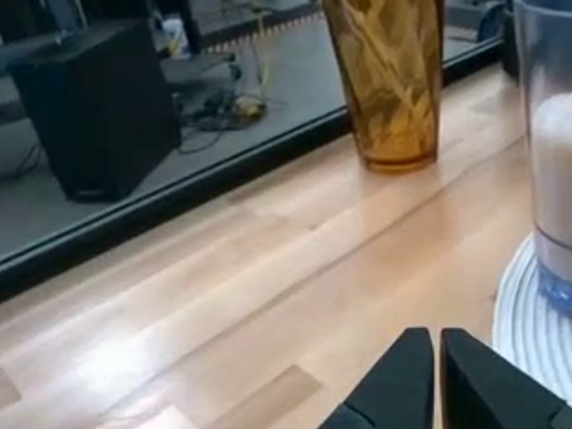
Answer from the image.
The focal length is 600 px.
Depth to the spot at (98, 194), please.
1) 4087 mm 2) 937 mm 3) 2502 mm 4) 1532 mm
3) 2502 mm
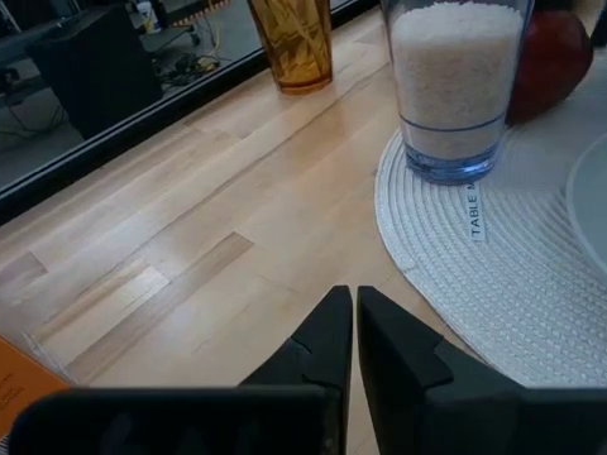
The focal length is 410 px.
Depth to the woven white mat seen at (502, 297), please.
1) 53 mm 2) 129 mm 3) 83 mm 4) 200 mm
4) 200 mm
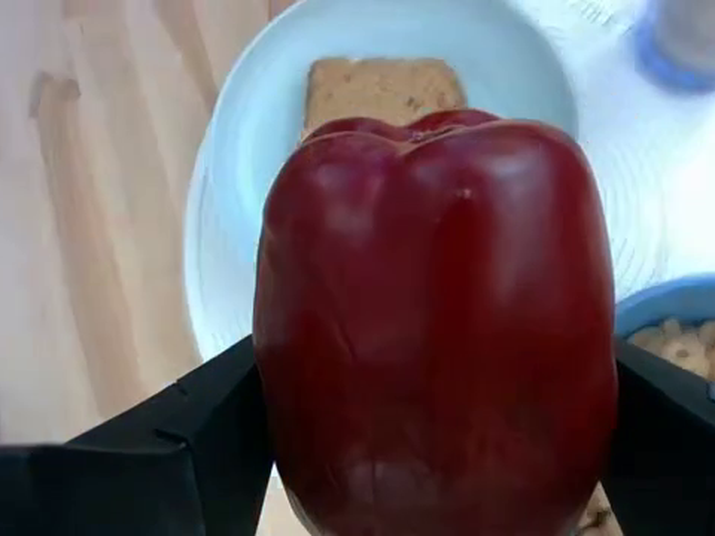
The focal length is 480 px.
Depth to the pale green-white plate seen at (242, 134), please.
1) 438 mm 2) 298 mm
2) 298 mm
